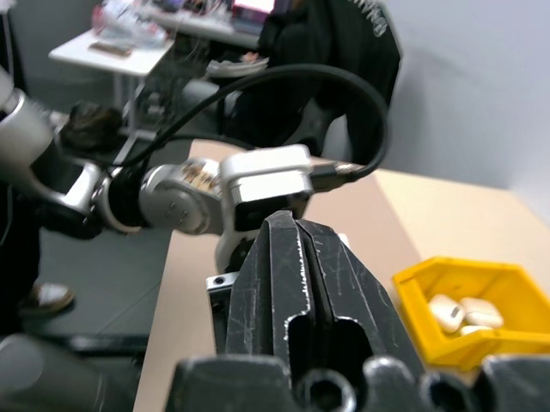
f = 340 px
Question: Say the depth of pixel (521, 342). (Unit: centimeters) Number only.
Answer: 34.1

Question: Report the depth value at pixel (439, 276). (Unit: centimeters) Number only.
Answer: 42.4

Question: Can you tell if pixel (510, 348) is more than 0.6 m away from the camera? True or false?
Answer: false

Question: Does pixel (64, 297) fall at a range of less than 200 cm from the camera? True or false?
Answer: true

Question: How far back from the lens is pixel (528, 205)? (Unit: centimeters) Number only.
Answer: 76.3

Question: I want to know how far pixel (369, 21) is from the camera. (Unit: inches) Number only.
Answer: 40.4

